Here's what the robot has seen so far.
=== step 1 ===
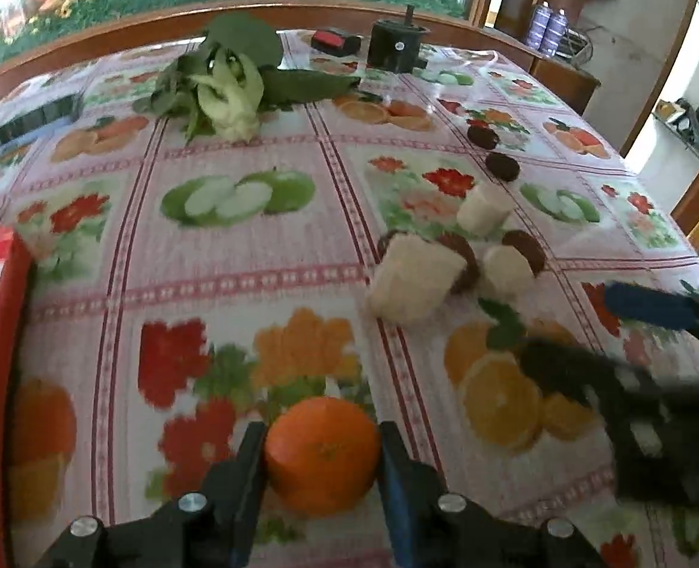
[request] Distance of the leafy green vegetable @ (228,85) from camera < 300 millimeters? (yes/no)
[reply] yes
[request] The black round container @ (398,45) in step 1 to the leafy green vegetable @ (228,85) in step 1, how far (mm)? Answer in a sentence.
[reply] A string stretched from the black round container @ (398,45) in step 1 to the leafy green vegetable @ (228,85) in step 1 would measure 239 millimeters.
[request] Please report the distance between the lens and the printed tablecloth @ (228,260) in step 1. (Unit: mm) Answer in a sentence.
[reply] The range from the camera to the printed tablecloth @ (228,260) in step 1 is 165 millimeters.
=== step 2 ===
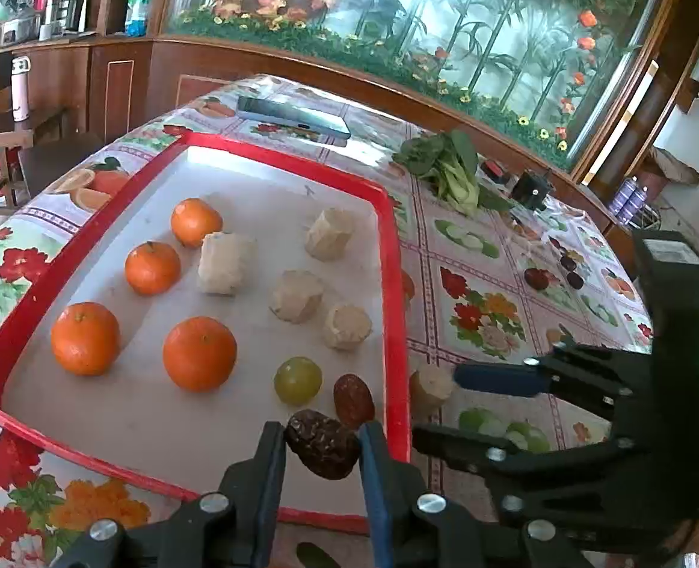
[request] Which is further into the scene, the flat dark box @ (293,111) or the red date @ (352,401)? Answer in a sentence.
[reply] Checking the flat dark box @ (293,111) against the red date @ (352,401), the farther from the camera turns out to be the flat dark box.
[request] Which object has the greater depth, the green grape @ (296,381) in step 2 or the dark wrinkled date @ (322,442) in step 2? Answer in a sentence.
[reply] Between the green grape @ (296,381) in step 2 and the dark wrinkled date @ (322,442) in step 2, the more distant from the lens is the green grape.
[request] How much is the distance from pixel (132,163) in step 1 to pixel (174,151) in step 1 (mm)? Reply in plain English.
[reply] Straight-line distance, pixel (132,163) in step 1 to pixel (174,151) in step 1: 30 millimeters.
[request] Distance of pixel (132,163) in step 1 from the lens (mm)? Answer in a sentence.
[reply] Pixel (132,163) in step 1 lies at roughly 209 millimeters from the camera.
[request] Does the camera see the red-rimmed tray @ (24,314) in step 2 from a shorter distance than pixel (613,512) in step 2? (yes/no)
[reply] no
